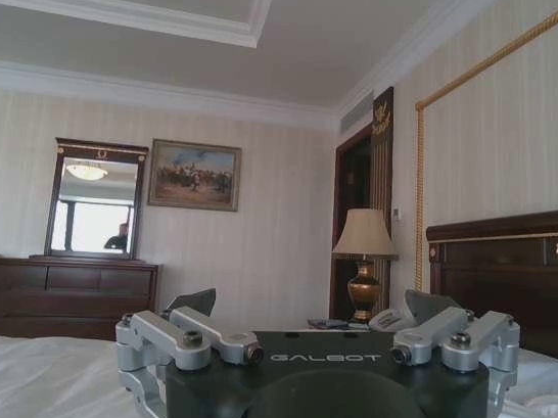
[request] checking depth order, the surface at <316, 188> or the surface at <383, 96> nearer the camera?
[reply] the surface at <383, 96>
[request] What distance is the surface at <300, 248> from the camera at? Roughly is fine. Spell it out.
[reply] three hundred eighty-two centimetres
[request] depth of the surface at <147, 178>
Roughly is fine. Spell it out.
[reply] three hundred fifty-nine centimetres
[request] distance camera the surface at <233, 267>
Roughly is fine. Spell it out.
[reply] three hundred sixty-seven centimetres
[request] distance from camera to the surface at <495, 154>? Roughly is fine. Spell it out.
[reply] one hundred eighty-one centimetres
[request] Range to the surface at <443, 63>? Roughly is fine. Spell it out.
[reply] two hundred twenty-eight centimetres
